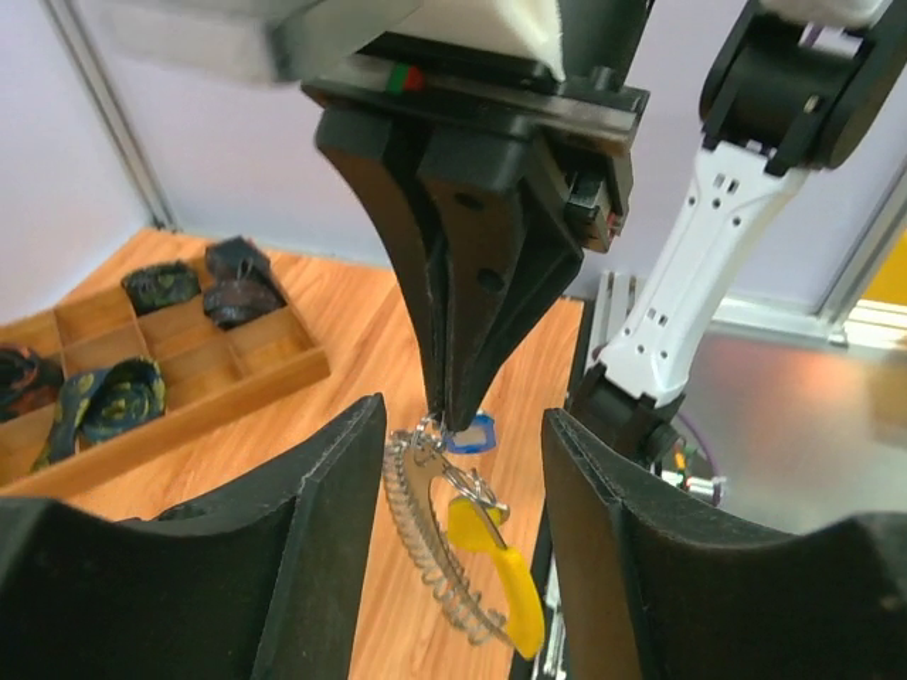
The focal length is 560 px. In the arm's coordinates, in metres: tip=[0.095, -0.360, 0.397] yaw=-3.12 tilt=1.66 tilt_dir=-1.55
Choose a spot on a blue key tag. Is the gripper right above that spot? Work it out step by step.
Blue key tag: pixel (478, 432)
Spot straight below the gripper: (466, 541)
Error right in the image ≈ 0.005 m
Error up in the image ≈ 0.038 m
Image right, in the arm's axes = (cos(yaw), sin(yaw)) = (cos(-3.12), sin(-3.12)) = (-1.000, -0.022)
Image up, in the arm's axes = (-sin(yaw), cos(yaw)) = (0.022, -1.000)
Move = error right × image right + error up × image up = 0.005 × (-1.000, -0.022) + 0.038 × (0.022, -1.000) = (-0.004, -0.038) m
Target = tip + move = (0.095, -0.360) + (-0.004, -0.038) = (0.091, -0.398) m
Length of the move = √((-0.004)² + (-0.038)²) = 0.038 m
Lined up (within 0.02 m)? 0.038 ≥ 0.02, so no
